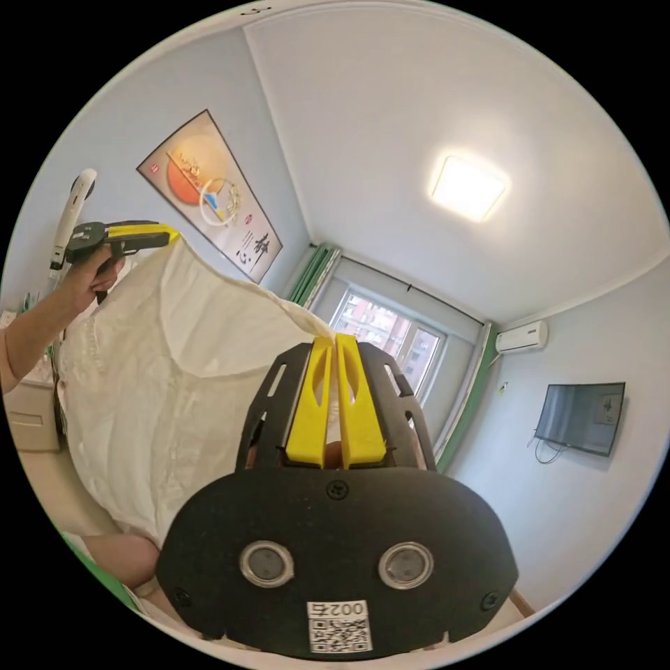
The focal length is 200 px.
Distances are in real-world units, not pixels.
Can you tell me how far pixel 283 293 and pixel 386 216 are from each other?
213.3cm

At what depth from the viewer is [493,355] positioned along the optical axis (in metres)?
2.95

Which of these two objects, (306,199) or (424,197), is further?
(306,199)

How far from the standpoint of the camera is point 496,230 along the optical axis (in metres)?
1.46

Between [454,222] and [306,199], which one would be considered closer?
[454,222]

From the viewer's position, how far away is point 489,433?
2350 mm

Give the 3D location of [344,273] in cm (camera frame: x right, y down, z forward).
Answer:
(12.2, -120.0, 343.9)

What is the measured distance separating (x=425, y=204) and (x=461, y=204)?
1.428ft

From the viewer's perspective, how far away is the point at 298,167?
74.58 inches

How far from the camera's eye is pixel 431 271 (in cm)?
274.5

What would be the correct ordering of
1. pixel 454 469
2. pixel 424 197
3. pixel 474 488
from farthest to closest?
pixel 454 469 > pixel 474 488 > pixel 424 197

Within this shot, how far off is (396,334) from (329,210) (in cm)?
241.3

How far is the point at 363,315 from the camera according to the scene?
3653 millimetres

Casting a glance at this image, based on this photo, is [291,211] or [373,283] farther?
[373,283]

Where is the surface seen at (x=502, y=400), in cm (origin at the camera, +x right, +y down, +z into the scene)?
(266.2, 96.8, 239.8)

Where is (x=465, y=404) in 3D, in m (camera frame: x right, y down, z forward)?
(2.280, 1.141, 2.940)

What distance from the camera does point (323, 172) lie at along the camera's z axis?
186.2 centimetres

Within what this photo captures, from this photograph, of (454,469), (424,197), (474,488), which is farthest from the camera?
(454,469)

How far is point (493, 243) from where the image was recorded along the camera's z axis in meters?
1.64

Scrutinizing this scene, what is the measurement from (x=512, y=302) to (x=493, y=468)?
2473 millimetres

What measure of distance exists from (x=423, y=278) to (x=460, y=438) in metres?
2.96

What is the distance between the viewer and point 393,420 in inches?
2.72

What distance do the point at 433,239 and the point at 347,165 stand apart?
1.37 metres
